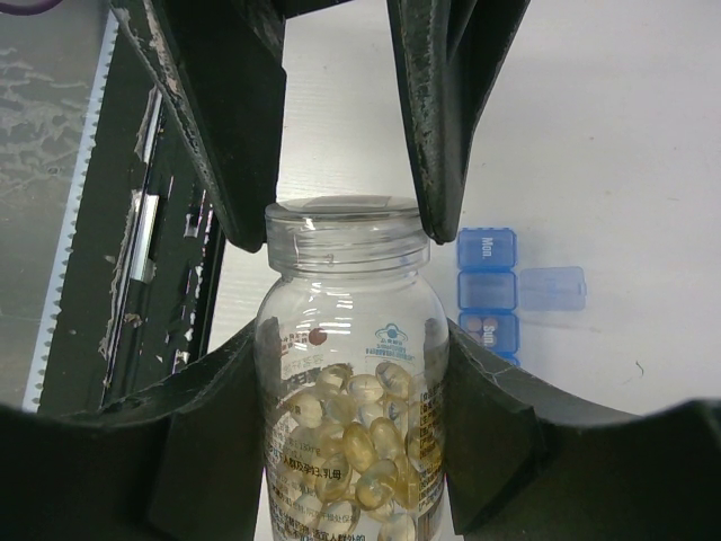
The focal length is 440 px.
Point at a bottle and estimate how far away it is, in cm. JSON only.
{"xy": [352, 329], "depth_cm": 9.7}
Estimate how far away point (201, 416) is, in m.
0.072
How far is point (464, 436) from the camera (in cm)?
9.6
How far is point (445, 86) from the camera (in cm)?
8.3
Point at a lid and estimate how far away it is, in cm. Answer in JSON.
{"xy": [557, 287], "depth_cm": 28.0}
